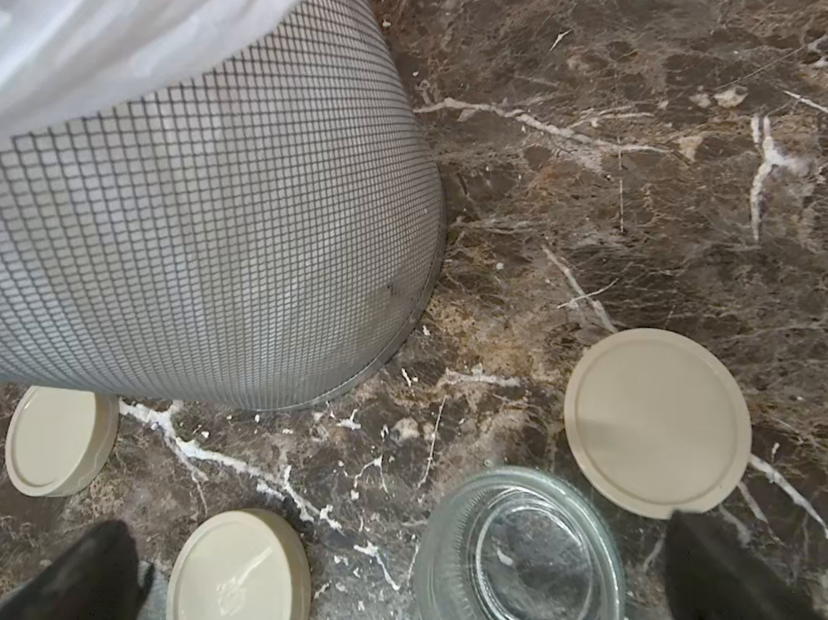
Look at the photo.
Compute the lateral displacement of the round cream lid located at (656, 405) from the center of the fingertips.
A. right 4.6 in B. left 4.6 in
A
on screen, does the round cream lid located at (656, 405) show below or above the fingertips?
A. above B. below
A
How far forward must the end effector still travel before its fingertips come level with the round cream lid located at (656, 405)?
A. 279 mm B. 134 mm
B
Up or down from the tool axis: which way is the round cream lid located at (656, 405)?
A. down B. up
A
